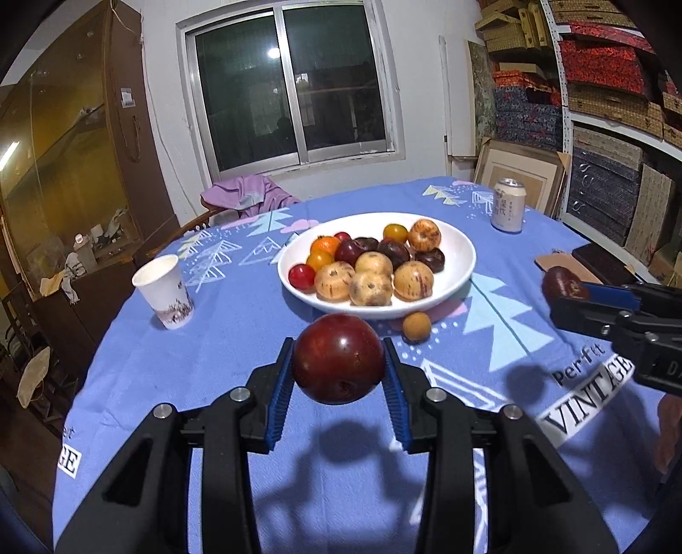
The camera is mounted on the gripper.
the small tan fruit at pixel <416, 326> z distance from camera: 230 millimeters
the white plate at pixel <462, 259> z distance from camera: 308 millimeters
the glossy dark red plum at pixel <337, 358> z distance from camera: 95 millimeters
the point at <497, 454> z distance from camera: 54 millimeters
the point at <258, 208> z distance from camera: 1085 millimeters
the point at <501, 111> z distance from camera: 1149 millimeters
